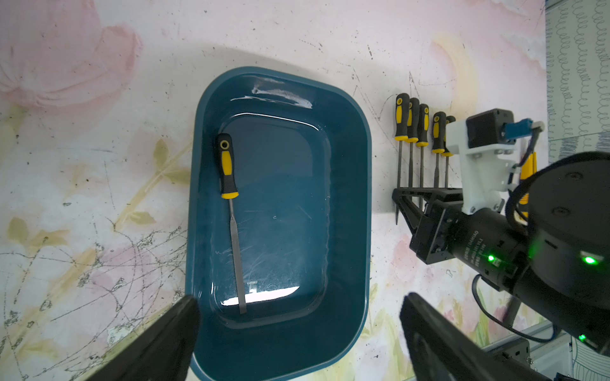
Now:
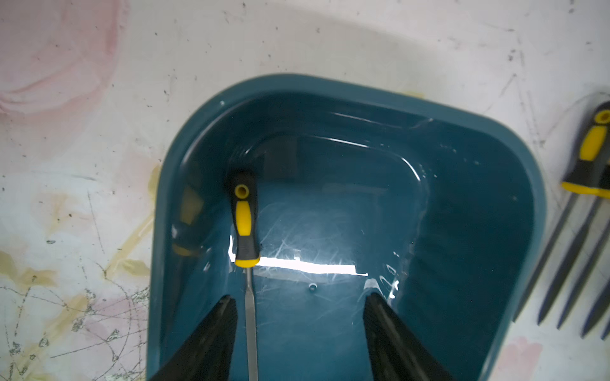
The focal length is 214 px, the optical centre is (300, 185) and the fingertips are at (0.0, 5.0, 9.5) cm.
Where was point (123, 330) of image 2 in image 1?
[127, 278]
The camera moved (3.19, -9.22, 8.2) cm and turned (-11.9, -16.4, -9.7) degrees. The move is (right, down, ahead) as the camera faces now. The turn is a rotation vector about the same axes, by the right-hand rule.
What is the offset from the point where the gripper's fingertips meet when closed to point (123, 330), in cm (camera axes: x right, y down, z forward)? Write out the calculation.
Match in image 1: (127, 278)
Lens distortion: small
Without the rotation = (127, 278) rotated by (11.9, 16.4, 9.7) degrees = (210, 199)
Parallax in y = 199 - 330 = -131 px
Pixels from centre = 199 - 185 = 14 px
Depth = (focal length * move down - pixels from centre * move ahead) / parallax = (214 * (-9.22) - 14 * 8.2) / (-131) = (-1973.08 - 114.8) / (-131) = -2087.88 / (-131) = 15.9 cm
Right of the camera ≈ -13.2 cm
Down from the camera ≈ 10.2 cm
Offset = (right, down, depth) - fingertips = (-13.2, 10.2, 15.9) - (0.0, 5.0, 9.5) = (-13.2, 5.2, 6.4) cm
Is that point where the fingertips would close? no
